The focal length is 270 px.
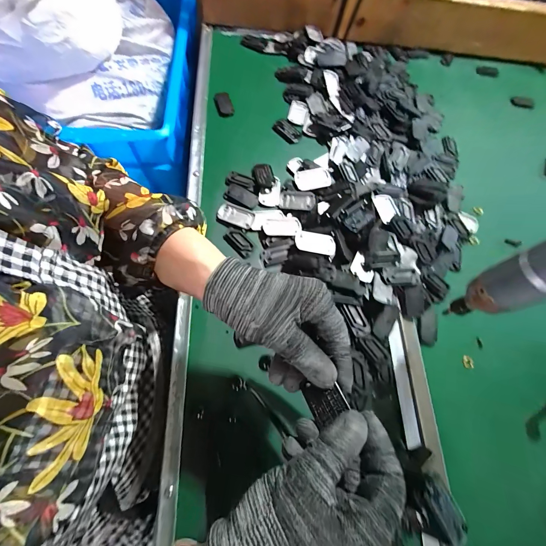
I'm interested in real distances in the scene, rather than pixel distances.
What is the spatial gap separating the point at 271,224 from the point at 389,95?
32.5 centimetres

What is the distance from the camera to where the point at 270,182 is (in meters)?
0.404

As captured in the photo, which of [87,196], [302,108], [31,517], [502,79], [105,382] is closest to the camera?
[31,517]

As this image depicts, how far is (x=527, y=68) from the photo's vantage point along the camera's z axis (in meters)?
0.615

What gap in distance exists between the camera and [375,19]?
525mm

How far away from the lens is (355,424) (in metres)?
0.185

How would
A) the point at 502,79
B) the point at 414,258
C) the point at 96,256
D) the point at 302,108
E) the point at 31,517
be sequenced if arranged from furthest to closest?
the point at 502,79
the point at 302,108
the point at 414,258
the point at 96,256
the point at 31,517

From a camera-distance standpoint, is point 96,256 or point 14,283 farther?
point 96,256

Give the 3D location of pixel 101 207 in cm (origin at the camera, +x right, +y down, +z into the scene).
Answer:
(-14.2, -5.4, 22.7)

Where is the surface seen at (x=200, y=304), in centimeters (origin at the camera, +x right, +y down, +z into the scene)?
(-8.9, 3.9, 34.0)

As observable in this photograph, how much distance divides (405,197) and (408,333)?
201 millimetres

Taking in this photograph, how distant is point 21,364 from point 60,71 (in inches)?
20.65

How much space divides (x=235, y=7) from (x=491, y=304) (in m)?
0.645

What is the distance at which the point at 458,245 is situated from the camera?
1.359ft

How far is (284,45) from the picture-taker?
1.709 feet

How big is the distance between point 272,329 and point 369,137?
40.1cm

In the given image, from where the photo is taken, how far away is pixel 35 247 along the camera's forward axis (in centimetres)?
18.2

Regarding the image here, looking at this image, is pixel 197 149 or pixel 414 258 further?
pixel 197 149

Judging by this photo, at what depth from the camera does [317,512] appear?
151 millimetres

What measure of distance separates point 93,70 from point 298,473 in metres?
0.660

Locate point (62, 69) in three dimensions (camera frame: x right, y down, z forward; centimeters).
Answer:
(-34.2, -33.2, 44.6)

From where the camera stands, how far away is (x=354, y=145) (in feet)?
1.448

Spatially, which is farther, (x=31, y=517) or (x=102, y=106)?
(x=102, y=106)
